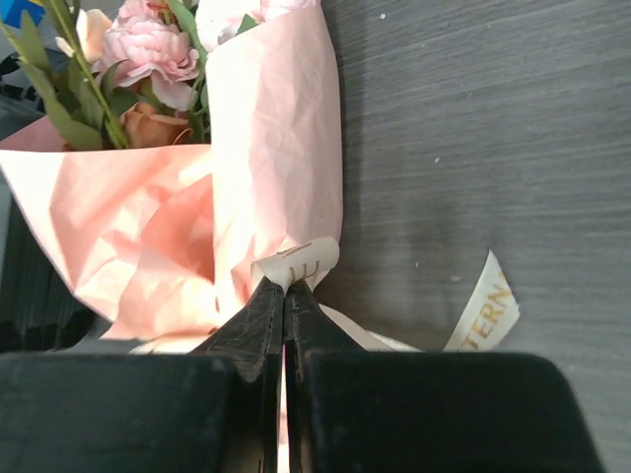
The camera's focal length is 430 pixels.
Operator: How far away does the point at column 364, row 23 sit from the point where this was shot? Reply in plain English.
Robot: The point at column 364, row 23 is at a depth of 0.261 metres.
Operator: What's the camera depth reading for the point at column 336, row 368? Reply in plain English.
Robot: The z-distance from the camera to the point at column 336, row 368 is 0.034 metres.
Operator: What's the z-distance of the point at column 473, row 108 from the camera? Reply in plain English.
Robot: Along the camera's viewing axis, the point at column 473, row 108 is 0.227 metres out.
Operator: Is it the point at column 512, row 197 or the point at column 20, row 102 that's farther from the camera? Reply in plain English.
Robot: Comparing the point at column 512, row 197 with the point at column 20, row 102, the object at greater depth is the point at column 20, row 102.
